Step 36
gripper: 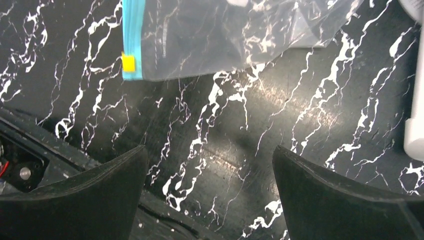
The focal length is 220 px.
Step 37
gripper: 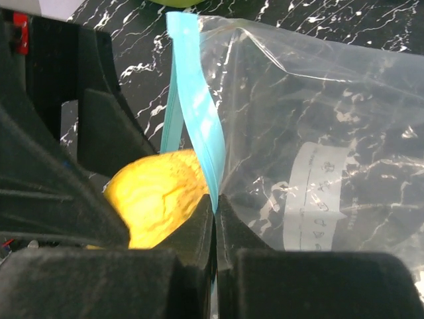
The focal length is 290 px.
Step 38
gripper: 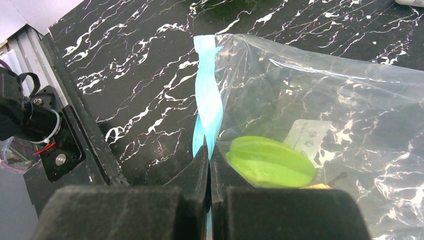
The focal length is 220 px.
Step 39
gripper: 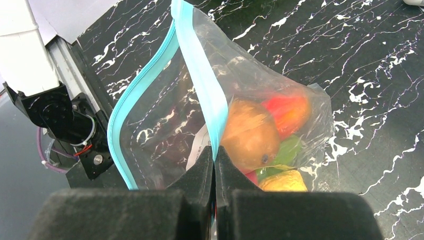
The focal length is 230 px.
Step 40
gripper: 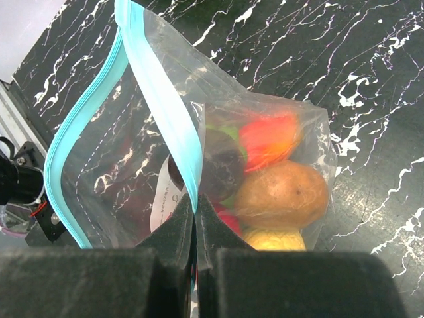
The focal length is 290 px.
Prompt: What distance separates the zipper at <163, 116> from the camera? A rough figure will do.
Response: Approx. 119 millimetres.

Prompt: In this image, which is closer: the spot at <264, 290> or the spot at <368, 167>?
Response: The spot at <264, 290>.

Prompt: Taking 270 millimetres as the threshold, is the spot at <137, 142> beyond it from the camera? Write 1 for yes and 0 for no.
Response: 1

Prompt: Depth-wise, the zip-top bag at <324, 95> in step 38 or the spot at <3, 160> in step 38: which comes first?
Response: The zip-top bag at <324, 95> in step 38.

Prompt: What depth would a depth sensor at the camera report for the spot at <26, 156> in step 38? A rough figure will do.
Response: Approx. 393 millimetres.

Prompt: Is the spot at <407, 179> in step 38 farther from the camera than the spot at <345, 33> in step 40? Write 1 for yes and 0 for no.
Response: 0

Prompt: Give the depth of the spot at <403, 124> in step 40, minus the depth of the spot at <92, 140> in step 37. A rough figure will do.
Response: 102 millimetres.

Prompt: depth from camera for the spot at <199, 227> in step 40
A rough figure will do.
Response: Approx. 98 millimetres.

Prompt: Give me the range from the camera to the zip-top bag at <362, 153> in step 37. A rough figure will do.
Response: Approx. 304 millimetres.

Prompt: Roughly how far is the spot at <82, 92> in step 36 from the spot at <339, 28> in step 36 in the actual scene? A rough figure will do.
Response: Approx. 389 millimetres.

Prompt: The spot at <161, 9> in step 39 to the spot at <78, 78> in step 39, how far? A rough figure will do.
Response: Approx. 253 millimetres.

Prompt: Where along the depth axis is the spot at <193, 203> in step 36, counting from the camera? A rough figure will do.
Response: Approx. 322 millimetres.

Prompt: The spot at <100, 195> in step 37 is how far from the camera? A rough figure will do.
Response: Approx. 142 millimetres.

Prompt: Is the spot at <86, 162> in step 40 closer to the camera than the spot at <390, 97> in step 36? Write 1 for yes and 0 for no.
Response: 0

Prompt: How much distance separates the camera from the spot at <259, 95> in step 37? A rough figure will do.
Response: Approx. 357 millimetres.

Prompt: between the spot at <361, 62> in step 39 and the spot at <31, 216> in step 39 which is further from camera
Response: The spot at <31, 216> in step 39.

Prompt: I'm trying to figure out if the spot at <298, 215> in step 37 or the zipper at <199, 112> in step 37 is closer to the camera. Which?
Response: The zipper at <199, 112> in step 37.

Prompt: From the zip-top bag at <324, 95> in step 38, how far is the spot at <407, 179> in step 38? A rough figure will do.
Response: Approx. 135 millimetres.

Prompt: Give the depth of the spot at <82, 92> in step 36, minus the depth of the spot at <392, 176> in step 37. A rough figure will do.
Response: 58 millimetres.

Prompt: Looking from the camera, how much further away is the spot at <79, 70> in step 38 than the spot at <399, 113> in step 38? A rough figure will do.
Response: Approx. 168 millimetres.

